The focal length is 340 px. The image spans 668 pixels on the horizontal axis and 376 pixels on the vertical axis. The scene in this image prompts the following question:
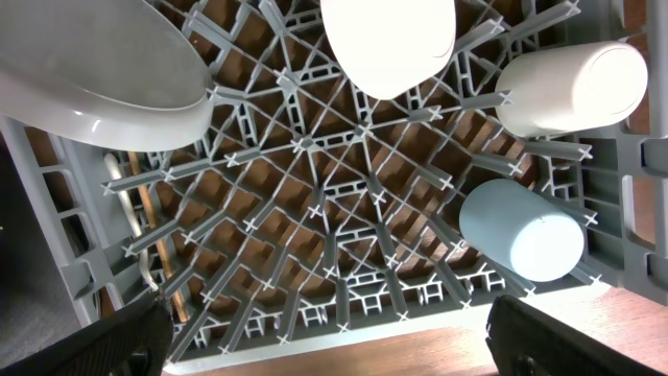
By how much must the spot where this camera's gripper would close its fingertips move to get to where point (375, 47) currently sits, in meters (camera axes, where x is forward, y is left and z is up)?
(0.139, -0.031, 0.132)

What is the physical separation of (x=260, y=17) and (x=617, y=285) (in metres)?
0.42

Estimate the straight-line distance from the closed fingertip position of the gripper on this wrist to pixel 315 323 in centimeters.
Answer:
30.5

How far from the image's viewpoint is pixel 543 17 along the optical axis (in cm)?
26.2

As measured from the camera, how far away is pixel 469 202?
326mm

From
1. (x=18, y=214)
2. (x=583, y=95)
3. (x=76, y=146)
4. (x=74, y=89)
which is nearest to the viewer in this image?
(x=74, y=89)

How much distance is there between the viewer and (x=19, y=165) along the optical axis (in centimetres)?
26.4

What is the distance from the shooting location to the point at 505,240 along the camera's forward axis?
0.27 m

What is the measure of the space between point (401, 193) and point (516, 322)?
0.28 meters

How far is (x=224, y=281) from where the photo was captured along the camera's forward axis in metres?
0.32

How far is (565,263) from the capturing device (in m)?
0.26

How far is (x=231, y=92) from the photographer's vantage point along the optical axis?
0.956 feet

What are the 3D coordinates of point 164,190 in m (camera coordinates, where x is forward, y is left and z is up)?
(0.360, 0.178, -0.003)

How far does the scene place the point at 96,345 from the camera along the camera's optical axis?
0.07m

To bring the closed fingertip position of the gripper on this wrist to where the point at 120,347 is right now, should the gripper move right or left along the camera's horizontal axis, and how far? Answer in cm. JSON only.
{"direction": "left", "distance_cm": 4.5}

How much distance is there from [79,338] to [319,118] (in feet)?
0.94

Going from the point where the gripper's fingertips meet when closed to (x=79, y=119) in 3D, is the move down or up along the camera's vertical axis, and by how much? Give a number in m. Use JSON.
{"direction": "up", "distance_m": 0.070}

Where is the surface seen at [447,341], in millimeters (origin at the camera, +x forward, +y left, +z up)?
(390, -134, -178)

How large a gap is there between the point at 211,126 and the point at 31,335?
34.6cm

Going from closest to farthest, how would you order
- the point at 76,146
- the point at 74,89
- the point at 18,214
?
the point at 74,89, the point at 76,146, the point at 18,214

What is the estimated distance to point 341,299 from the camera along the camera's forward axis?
329 mm

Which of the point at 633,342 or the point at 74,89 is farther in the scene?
the point at 633,342

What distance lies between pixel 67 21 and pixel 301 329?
0.34m

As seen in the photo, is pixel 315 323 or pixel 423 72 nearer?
pixel 423 72

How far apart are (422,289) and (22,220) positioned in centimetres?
44.2

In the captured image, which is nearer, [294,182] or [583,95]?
[583,95]

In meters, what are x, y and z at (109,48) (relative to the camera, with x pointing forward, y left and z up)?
(0.213, 0.141, 0.088)
